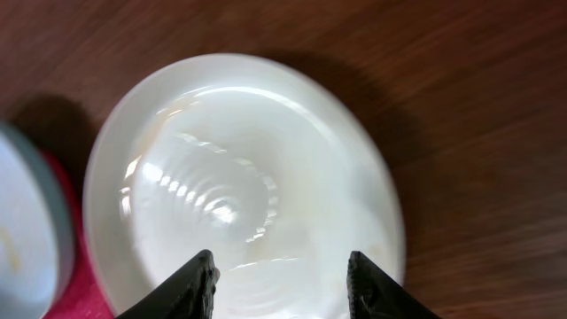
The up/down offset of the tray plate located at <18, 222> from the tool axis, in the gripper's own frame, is 8.1 cm down.
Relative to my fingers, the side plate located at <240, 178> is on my left.
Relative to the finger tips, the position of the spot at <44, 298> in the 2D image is lower.
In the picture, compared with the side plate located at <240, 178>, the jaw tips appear lower.
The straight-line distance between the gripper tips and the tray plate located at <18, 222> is 27.1 cm.
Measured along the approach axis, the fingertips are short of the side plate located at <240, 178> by 7.8 cm.
